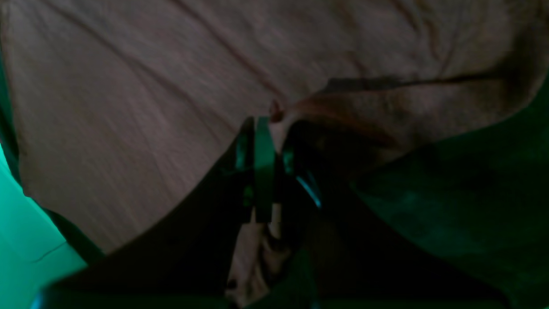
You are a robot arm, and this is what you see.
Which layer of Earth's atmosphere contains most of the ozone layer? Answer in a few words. The stratosphere
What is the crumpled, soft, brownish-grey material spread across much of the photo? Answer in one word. Cloth
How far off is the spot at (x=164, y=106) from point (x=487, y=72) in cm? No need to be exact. 21 centimeters
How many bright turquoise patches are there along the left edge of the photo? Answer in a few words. Just one
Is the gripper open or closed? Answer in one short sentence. The gripper looks closed.
